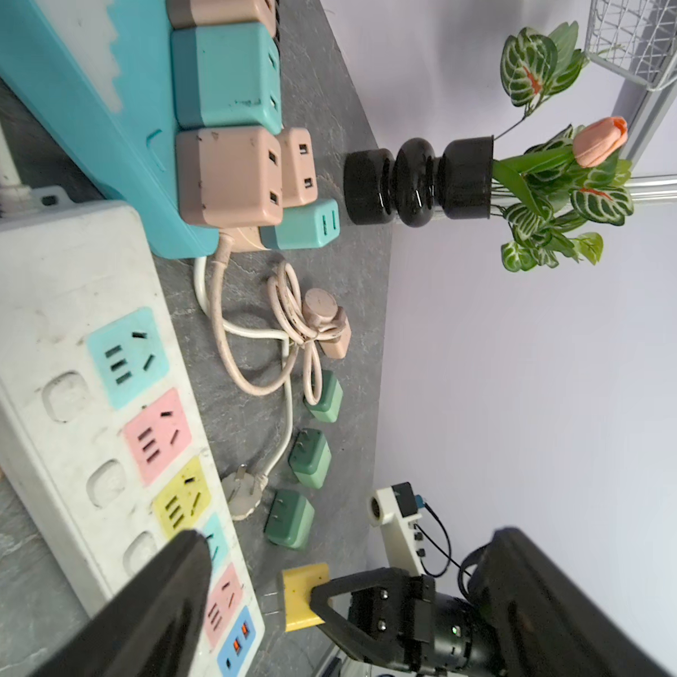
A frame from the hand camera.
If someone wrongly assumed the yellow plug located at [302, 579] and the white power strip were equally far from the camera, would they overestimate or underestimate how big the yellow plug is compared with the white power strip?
Underestimate
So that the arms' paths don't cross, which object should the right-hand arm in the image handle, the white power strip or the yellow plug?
The yellow plug
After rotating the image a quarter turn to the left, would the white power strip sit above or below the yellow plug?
Below
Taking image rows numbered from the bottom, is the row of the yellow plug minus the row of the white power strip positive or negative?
Negative
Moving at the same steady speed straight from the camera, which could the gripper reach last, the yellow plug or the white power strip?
The yellow plug
